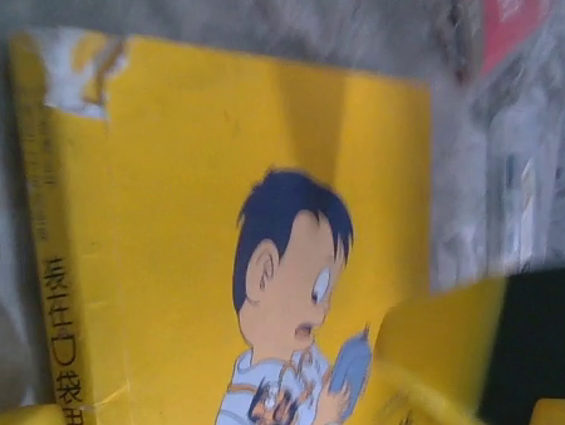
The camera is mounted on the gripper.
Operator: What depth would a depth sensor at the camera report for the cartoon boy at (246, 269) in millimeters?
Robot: 120mm, roughly.
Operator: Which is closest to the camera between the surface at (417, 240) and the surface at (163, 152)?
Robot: Should be the surface at (163, 152).
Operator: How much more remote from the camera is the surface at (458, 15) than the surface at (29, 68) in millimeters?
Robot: It's 145mm deeper.
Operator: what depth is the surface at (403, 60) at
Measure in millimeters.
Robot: I'd estimate 201mm.
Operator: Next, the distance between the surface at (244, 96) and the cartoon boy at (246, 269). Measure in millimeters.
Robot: Close to 41mm.
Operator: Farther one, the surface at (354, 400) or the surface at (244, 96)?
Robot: The surface at (354, 400) lies farther out.
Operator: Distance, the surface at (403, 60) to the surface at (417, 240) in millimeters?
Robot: Straight line: 72mm.
